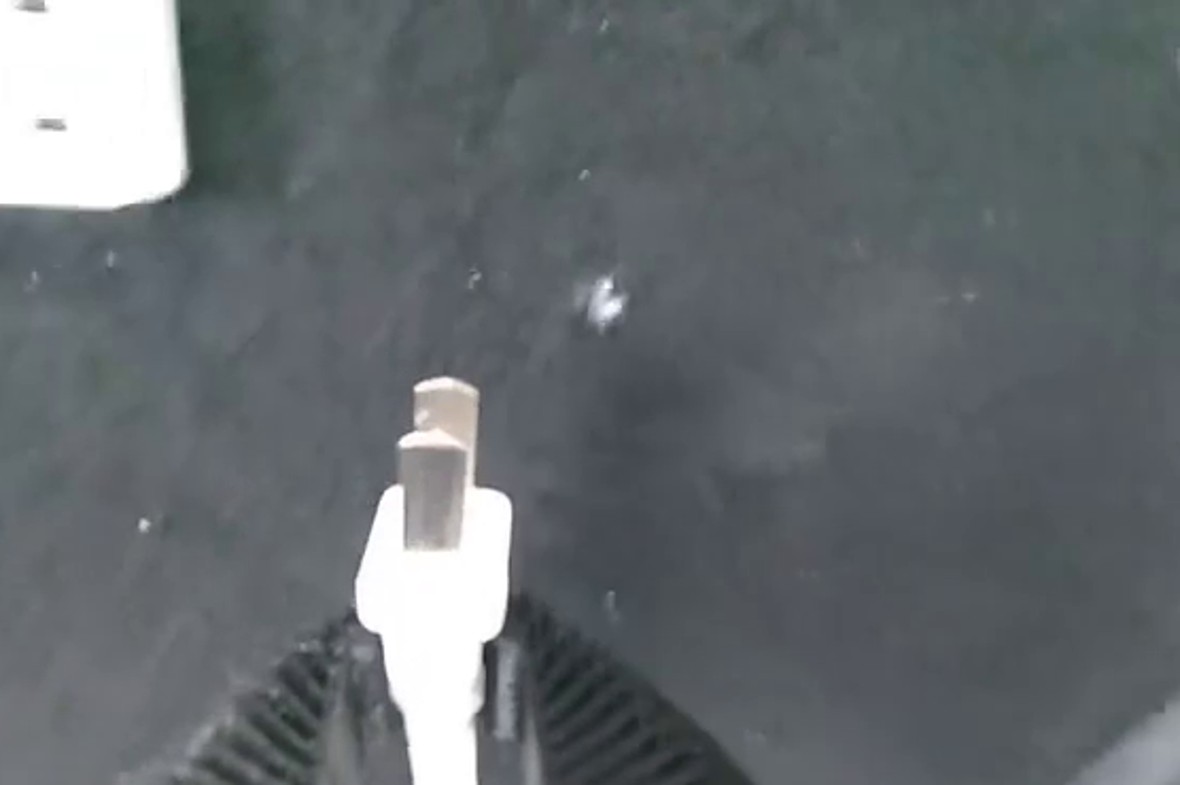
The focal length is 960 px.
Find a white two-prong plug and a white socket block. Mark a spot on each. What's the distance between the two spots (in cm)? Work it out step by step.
White two-prong plug: pixel (440, 542), depth ≈ 11.4 cm
White socket block: pixel (11, 105), depth ≈ 10.9 cm
Difference in the image plane ≈ 6.9 cm
Depth difference = 11.4 - 10.9 = 0.5 cm
Straight-line distance = sqrt(difference in the image plane^2 + depth difference^2) = sqrt(6.9^2 + 0.5^2) = 6.9 cm
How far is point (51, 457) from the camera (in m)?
0.15
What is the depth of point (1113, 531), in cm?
15.5
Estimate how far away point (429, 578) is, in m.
0.11
